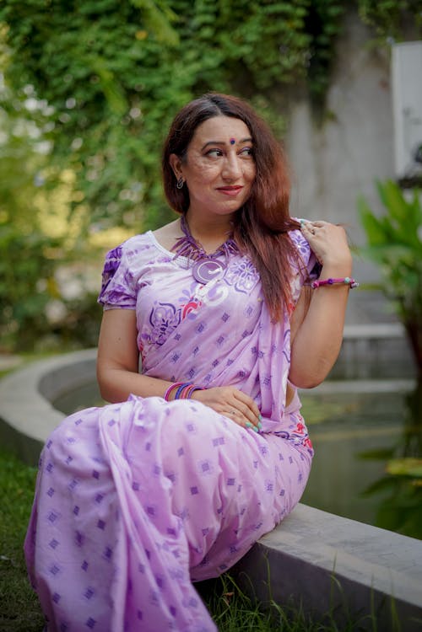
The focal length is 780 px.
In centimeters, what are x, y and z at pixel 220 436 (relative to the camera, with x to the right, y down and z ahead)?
(2, 28, 181)

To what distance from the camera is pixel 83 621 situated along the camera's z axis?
1672 millimetres

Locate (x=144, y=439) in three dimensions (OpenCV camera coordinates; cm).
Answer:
(-15, 28, 176)

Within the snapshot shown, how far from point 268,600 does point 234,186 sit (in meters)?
1.10

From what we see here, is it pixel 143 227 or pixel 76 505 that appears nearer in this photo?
pixel 76 505

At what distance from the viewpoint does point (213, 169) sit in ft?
7.07

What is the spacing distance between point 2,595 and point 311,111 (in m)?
6.64

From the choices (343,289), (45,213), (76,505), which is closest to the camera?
(76,505)

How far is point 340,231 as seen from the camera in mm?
2176

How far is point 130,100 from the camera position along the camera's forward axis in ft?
23.4

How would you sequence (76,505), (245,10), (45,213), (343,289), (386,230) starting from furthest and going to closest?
1. (45,213)
2. (245,10)
3. (386,230)
4. (343,289)
5. (76,505)

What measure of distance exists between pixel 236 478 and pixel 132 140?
17.9ft

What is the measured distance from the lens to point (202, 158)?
217 centimetres

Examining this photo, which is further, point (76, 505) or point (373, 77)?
point (373, 77)

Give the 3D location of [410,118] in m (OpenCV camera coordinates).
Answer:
(1.79, -1.77, 6.94)

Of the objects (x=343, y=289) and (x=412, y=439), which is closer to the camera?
(x=343, y=289)

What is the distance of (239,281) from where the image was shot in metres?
2.12

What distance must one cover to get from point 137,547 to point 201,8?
601 centimetres

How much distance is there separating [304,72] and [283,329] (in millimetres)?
6217

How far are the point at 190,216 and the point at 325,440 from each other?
6.14 feet

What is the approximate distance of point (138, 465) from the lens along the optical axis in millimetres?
1734

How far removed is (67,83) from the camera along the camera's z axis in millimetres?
6457

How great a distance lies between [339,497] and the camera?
299 cm
